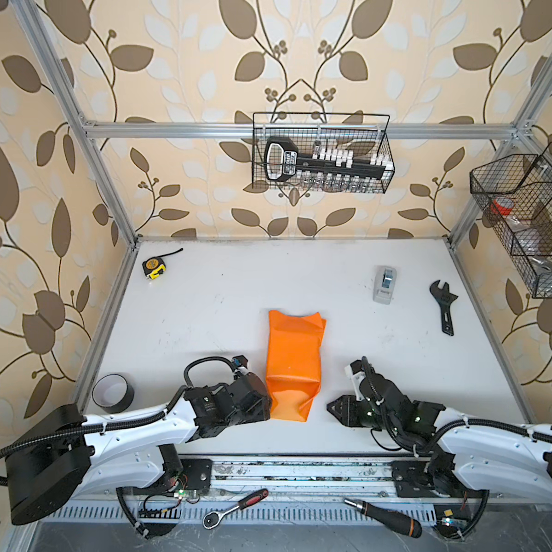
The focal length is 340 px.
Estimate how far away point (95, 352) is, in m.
1.01
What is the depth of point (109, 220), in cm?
113.9
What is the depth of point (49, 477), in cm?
42.2
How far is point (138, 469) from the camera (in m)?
0.58
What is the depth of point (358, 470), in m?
0.77
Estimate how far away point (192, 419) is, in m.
0.57
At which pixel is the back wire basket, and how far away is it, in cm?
(291, 152), 83.3 cm
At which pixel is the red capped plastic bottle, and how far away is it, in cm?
(503, 205), 89.0 cm
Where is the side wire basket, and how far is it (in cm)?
(543, 211), 81.6 cm
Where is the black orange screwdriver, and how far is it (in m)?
(402, 524), 0.681 m
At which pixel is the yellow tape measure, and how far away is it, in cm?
(152, 267), 110.4 cm
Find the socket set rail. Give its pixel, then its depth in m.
(283, 163), 0.862 m
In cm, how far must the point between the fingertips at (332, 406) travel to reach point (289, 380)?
12.6
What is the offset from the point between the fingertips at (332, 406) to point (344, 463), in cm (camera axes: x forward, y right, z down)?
-6.6, 1.7, 10.6
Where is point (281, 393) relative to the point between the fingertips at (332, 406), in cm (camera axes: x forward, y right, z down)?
2.4, -12.7, -2.4
